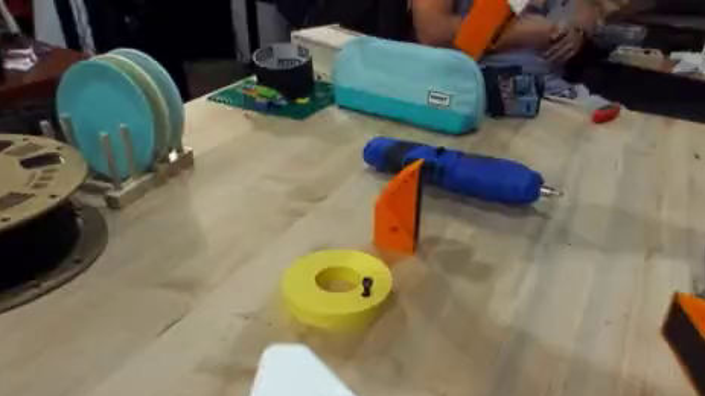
Input: At what distance from the camera does the yellow disc at pixel <337, 284> appear? Answer in a sentence.
Output: The camera is 18.4 inches from the yellow disc at pixel <337, 284>.
Input: the yellow disc at pixel <337, 284> how wide
Answer in a sentence.
Output: My estimate is 3.4 inches.
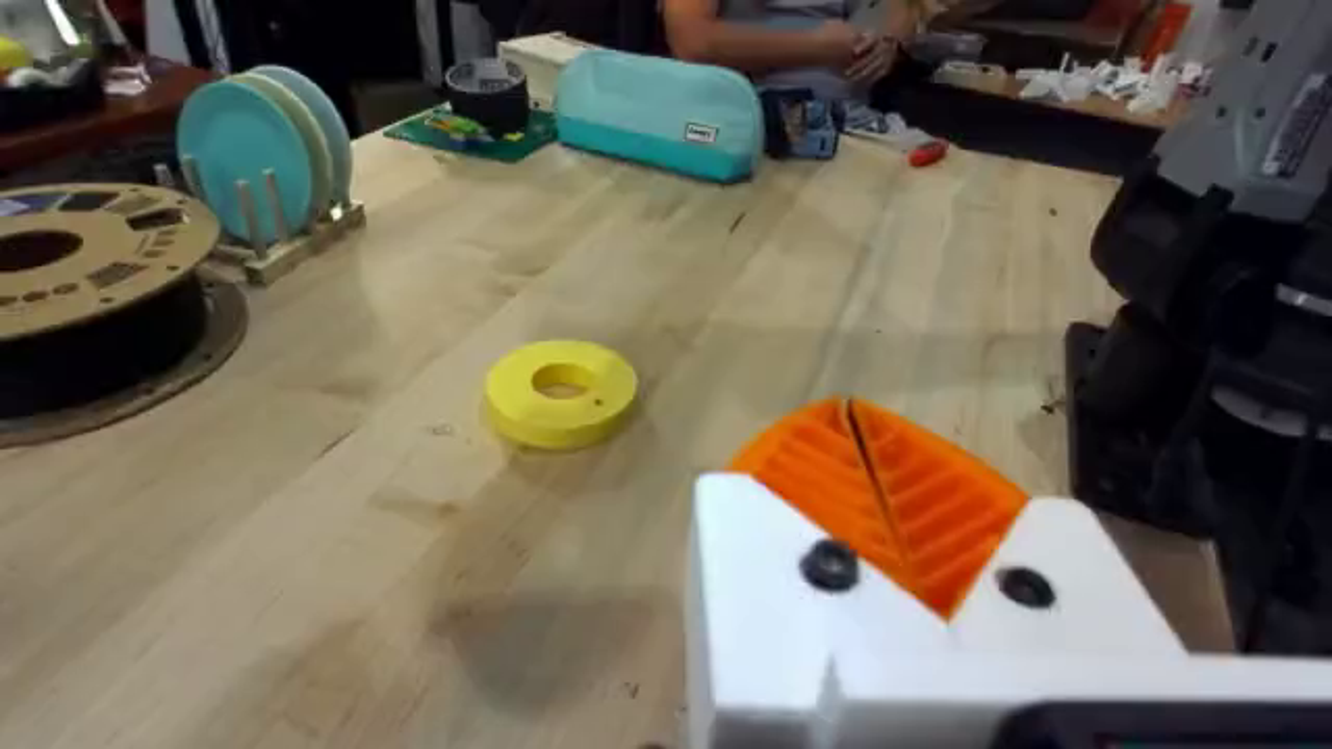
Input: At what distance from the camera does the teal pouch appear? Answer in a sentence.
Output: The camera is 30.1 inches from the teal pouch.
Input: the teal pouch how wide
Answer in a sentence.
Output: My estimate is 4.0 inches.
